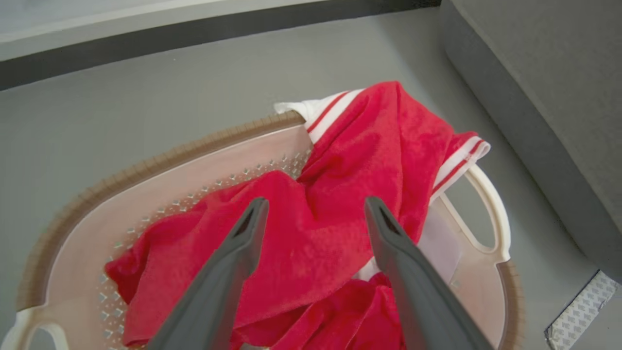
Locate the basket with one point.

x=145, y=170

Depth check: which is nearer the camera, the surface at x=538, y=179 or the surface at x=555, y=126?

surface at x=555, y=126

Is the surface at x=375, y=316 nearer the camera than the surface at x=542, y=117, or is it the reverse?

surface at x=375, y=316

